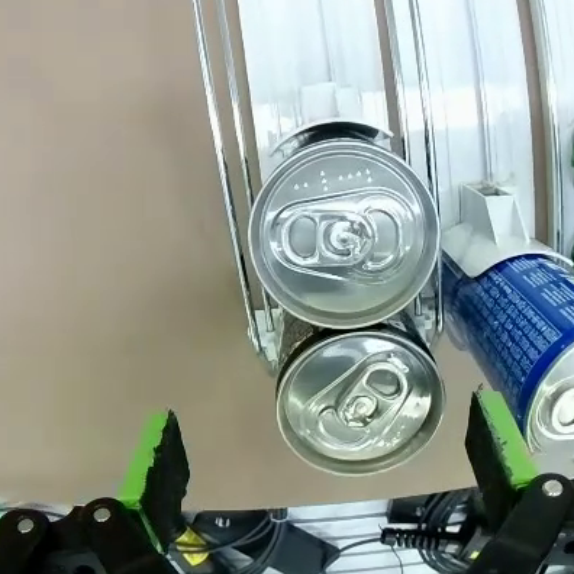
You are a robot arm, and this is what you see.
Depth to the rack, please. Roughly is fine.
0.23m
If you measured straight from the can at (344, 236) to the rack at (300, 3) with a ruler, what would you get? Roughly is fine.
0.15m
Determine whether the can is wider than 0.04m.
yes
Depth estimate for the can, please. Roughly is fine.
0.14m
